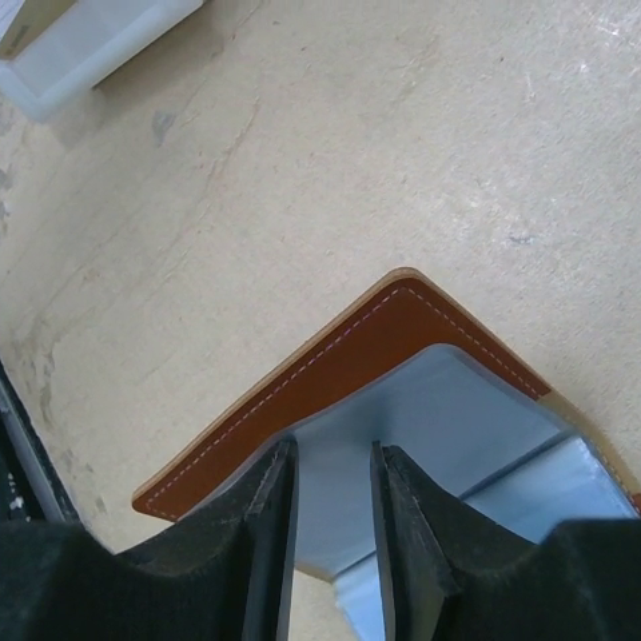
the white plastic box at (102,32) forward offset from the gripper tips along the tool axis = 7.3 in
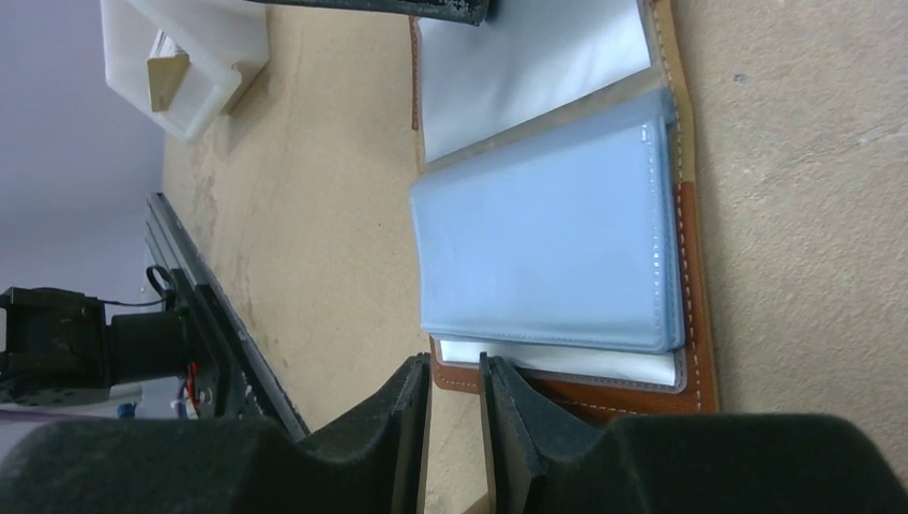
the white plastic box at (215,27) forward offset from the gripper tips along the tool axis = 8.6 in
